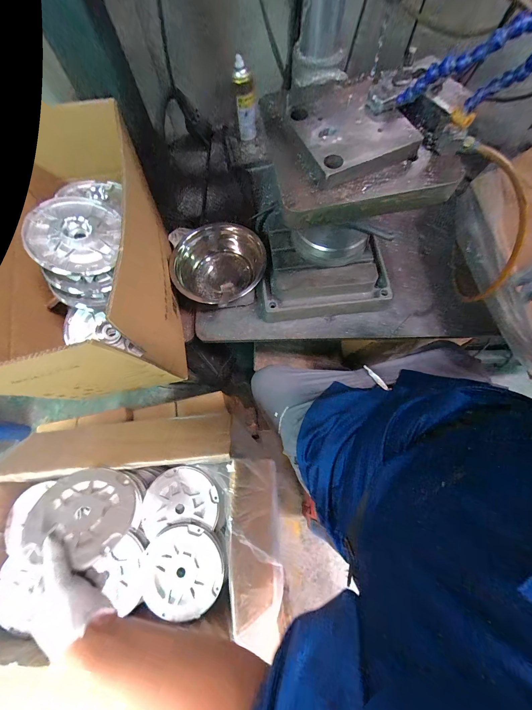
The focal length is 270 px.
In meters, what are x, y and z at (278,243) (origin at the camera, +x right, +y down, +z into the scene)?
(0.032, -0.278, 0.664)

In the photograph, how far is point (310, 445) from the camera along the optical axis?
1.678ft

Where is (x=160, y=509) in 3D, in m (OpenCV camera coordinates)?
(-0.190, 0.279, 0.484)

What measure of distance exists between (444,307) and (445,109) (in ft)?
1.304

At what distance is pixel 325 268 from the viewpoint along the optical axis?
622 millimetres

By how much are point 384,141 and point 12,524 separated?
875 mm

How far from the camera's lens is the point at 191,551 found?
1.511 ft

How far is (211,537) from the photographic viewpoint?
46.7 cm

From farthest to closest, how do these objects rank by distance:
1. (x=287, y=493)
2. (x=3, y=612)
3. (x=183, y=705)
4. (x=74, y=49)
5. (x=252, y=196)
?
1. (x=287, y=493)
2. (x=252, y=196)
3. (x=74, y=49)
4. (x=3, y=612)
5. (x=183, y=705)

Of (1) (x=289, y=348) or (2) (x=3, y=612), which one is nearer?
(2) (x=3, y=612)

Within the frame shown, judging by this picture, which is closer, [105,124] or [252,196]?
[105,124]

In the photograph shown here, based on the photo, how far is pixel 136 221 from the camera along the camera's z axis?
46.4 centimetres

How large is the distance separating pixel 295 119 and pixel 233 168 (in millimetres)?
533

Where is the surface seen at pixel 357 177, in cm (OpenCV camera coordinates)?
(12.9, -25.1, 37.7)

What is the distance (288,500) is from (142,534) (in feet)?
2.577

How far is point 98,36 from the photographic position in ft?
1.591

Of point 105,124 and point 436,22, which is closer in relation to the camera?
point 105,124

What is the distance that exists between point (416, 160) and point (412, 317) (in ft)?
1.162

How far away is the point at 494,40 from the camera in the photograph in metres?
0.256

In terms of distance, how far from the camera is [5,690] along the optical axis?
39.3 cm

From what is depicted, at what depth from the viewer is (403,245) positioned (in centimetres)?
67.3

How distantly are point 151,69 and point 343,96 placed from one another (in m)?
0.856

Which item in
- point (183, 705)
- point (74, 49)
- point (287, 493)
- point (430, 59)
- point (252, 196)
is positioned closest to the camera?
point (183, 705)
